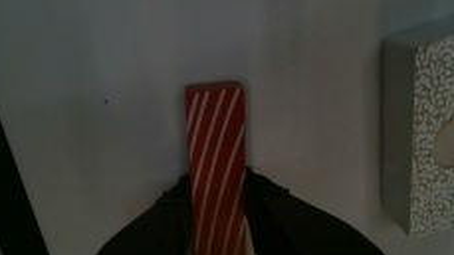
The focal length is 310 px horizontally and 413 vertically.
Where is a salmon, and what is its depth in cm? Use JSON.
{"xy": [219, 180], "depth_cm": 12.7}
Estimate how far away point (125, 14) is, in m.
0.123
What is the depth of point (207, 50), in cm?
12.9
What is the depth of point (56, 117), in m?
0.131
